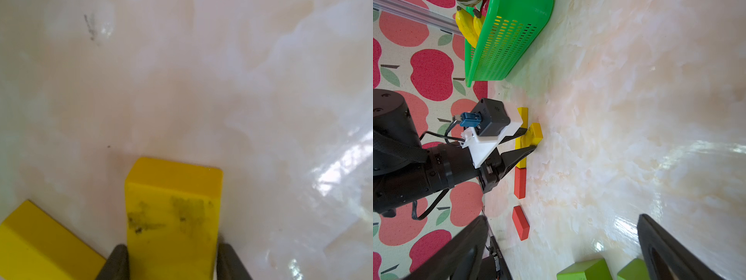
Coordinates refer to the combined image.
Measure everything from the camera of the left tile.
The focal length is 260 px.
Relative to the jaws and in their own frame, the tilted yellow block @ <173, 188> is 0 cm left, 3 cm up and 0 cm back.
